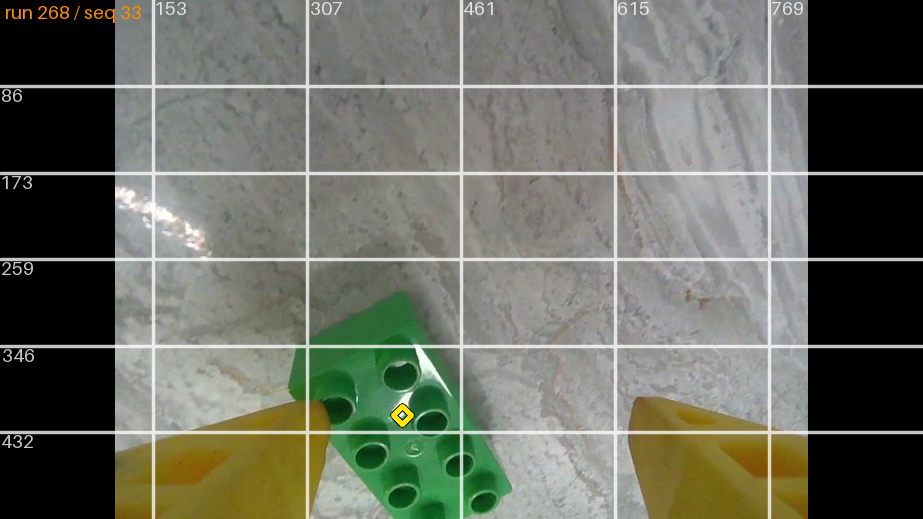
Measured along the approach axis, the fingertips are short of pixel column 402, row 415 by 8 mm.
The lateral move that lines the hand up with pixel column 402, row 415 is 17 mm to the left.
